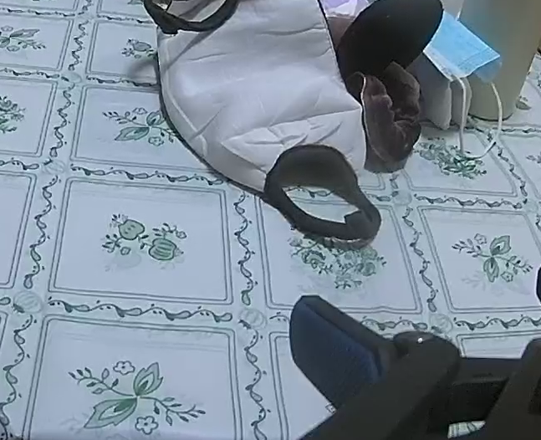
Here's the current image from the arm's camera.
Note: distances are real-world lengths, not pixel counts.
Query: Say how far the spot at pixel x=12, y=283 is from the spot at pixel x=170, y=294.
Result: 0.071 metres.
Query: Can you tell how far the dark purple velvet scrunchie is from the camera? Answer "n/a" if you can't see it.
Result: 0.368 metres.
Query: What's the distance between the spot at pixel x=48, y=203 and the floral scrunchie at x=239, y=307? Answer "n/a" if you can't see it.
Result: n/a
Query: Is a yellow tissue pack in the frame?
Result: No.
